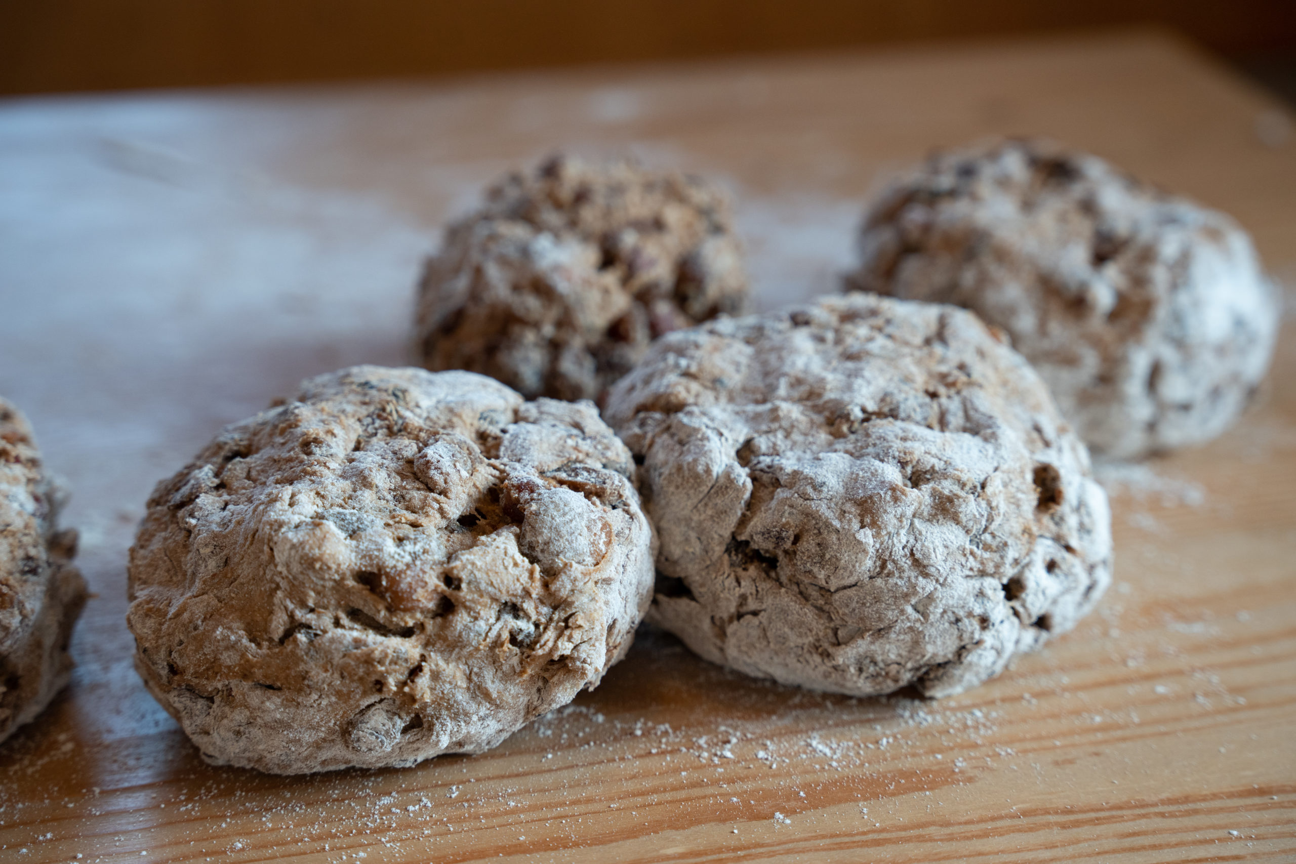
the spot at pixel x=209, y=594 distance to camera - 39.1 cm
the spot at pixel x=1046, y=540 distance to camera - 42.8 cm
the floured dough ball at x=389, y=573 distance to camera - 38.1 cm
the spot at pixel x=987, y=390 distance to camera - 45.1 cm
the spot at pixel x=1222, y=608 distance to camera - 48.4 cm
